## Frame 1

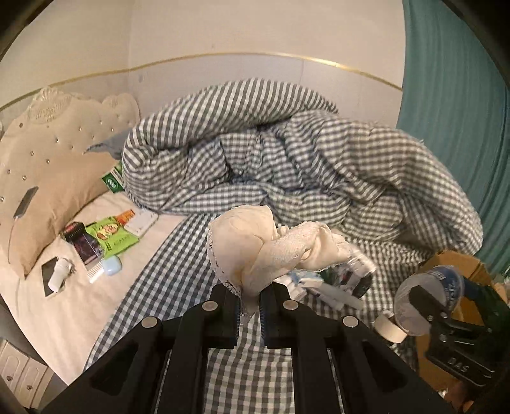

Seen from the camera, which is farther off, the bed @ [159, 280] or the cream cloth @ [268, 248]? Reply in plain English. The bed is more distant.
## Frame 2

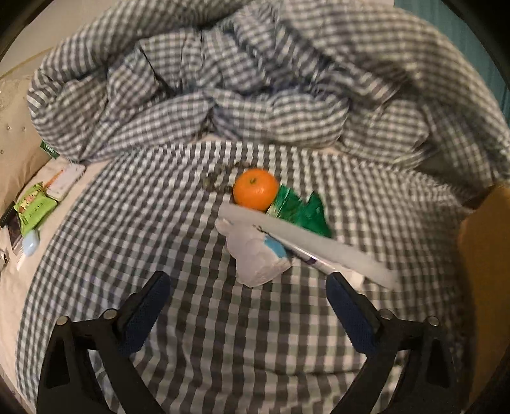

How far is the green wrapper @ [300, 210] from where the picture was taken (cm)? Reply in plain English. It's roughly 20.9 cm from the lens.
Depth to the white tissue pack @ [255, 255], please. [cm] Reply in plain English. Close to 16.2 cm.
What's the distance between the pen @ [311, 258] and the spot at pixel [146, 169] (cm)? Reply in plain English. Around 29.3 cm, point to point.
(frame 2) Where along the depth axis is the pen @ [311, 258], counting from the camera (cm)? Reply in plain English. The camera is 18.2 cm from the pen @ [311, 258].
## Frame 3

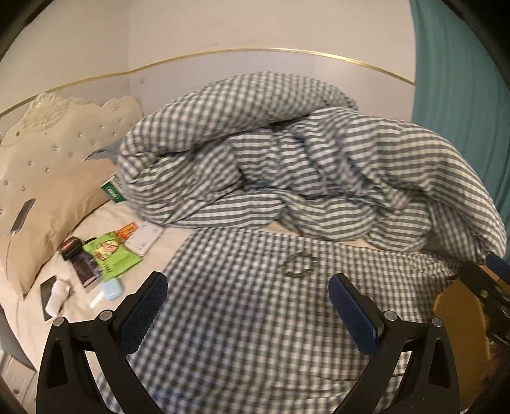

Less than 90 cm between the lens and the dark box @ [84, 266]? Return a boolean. true
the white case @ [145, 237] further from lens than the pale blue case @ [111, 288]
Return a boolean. true
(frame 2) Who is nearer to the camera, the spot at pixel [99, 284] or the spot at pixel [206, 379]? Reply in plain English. That's the spot at pixel [206, 379].
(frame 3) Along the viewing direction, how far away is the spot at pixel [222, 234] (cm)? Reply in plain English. Approximately 47.6 cm.
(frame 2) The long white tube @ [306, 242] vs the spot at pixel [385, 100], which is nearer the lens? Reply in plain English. the long white tube @ [306, 242]
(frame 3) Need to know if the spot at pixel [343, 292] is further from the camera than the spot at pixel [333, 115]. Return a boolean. false
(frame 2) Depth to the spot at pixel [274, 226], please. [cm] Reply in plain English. The spot at pixel [274, 226] sits about 20.4 cm away.
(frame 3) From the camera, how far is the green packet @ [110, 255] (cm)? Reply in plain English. Roughly 36.4 cm from the viewpoint.
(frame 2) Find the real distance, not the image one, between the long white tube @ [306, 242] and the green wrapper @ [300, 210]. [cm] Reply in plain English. Around 3.9 cm, point to point.
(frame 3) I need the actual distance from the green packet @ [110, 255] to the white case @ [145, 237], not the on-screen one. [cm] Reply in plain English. I'd say 11.1 cm.
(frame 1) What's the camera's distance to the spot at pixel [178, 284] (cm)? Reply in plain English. 37.7 cm or so.
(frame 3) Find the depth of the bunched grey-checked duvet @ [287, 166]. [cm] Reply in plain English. 43.5 cm from the camera.
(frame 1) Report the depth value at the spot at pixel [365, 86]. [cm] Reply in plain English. About 88.9 cm.
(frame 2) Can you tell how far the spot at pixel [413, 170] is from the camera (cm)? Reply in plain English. The depth is 28.5 cm.
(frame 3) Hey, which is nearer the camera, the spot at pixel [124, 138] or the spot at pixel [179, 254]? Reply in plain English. The spot at pixel [124, 138].
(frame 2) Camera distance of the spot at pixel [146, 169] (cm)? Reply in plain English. Somewhere near 30.1 cm.
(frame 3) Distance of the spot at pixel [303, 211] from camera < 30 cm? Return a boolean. false
